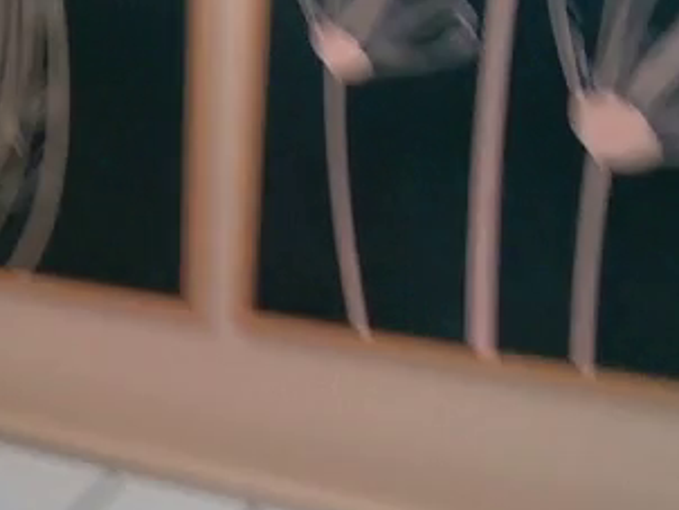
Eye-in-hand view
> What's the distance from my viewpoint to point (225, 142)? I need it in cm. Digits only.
54
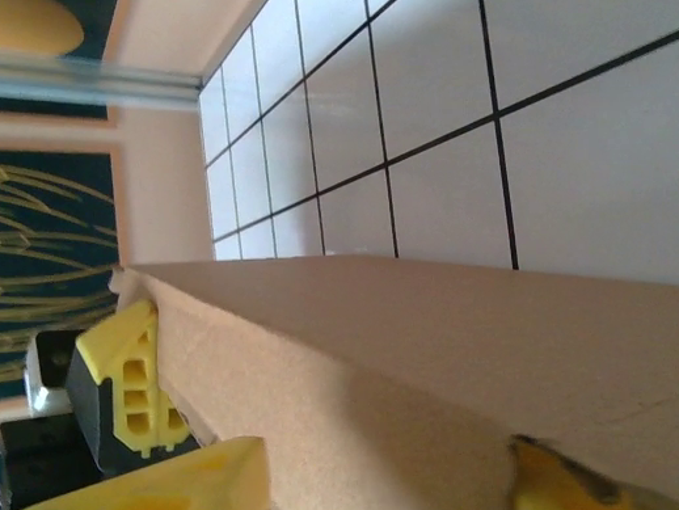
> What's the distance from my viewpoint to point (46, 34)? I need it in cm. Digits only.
60
